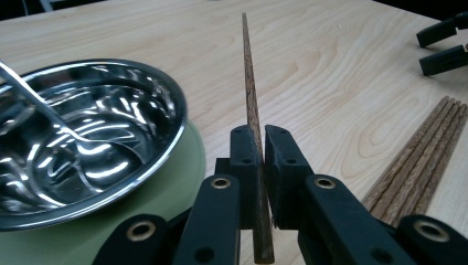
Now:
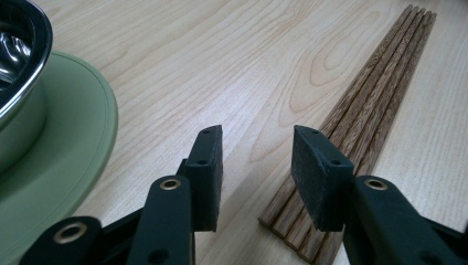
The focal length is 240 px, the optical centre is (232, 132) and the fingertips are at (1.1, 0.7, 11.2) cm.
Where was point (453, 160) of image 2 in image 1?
out of view
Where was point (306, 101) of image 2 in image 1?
[354, 169]
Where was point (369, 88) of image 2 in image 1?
[410, 167]
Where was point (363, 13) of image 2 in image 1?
[404, 98]
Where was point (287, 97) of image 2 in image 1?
[339, 164]
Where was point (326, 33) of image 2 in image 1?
[372, 112]
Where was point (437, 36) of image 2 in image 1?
out of view
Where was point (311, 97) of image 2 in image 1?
[359, 167]
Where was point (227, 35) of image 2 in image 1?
[290, 105]
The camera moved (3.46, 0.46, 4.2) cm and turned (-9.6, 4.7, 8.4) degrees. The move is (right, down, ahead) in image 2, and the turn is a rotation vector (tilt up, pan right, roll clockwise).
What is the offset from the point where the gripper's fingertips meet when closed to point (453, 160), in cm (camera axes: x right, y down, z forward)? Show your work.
Same point in image 1: out of view, so can't triangulate
Depth: about 13.7 cm
Right of the camera = (x - centre x) * depth / focal length = (453 - 232) * 13.7 / 240 = 12.6 cm
Down from the camera = (y - centre y) * depth / focal length = (160 - 132) * 13.7 / 240 = 1.6 cm
Offset = (right, down, depth) - fingertips = (12.6, 1.6, 13.7) - (1.1, 0.7, 11.2) = (11.5, 0.9, 2.5) cm
Would closing now pinch that exact spot? no
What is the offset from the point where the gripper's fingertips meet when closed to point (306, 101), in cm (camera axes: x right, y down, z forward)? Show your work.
Same point in image 1: (354, 169)
Lens distortion: small
Corrected for the turn = (354, 169) rotated by (9.6, -4.7, -8.4) degrees = (331, 112)
Parallax in x = 331 - 306 = 25 px
Pixels from centre = 331 - 232 = 99 px
Depth = (focal length * move right - pixels from centre * move ahead) / parallax = (240 * 3.46 - 99 * 4.2) / 25 = (830.4 - 415.8) / 25 = 414.6 / 25 = 16.6 cm
Right of the camera = (x - centre x) * depth / focal length = (306 - 232) * 16.6 / 240 = 5.1 cm
Down from the camera = (y - centre y) * depth / focal length = (101 - 132) * 16.6 / 240 = -2.1 cm
Offset = (right, down, depth) - fingertips = (5.1, -2.1, 16.6) - (1.1, 0.7, 11.2) = (4.0, -2.8, 5.4) cm
Would closing now pinch that exact spot? no
